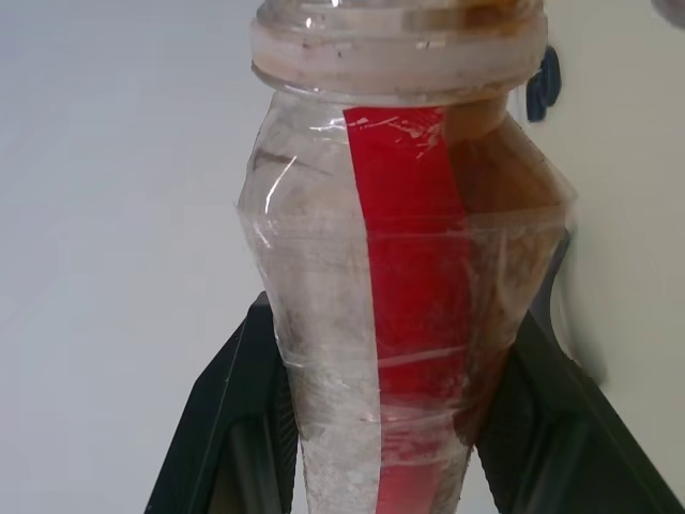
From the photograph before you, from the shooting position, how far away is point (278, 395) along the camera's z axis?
6.3 centimetres

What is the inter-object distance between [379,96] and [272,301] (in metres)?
0.034

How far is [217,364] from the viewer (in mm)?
67

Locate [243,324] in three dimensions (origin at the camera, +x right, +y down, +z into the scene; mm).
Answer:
(-18, 12, 74)

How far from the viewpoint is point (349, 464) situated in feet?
0.243

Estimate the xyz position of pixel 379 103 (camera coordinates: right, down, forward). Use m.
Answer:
(0.005, -0.020, 0.056)

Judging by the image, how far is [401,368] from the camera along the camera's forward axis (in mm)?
62

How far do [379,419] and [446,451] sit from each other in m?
0.016

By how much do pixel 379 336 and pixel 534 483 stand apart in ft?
0.110

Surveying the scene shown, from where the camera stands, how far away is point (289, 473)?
0.074 meters

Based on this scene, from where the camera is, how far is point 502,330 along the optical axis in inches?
2.50

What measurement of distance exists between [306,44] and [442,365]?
0.161 ft

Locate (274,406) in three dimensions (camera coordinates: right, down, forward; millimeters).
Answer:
(-10, 22, 61)

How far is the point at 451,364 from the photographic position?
0.062m

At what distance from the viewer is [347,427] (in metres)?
0.068

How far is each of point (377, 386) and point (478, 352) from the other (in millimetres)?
16

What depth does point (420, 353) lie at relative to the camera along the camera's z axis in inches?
2.38
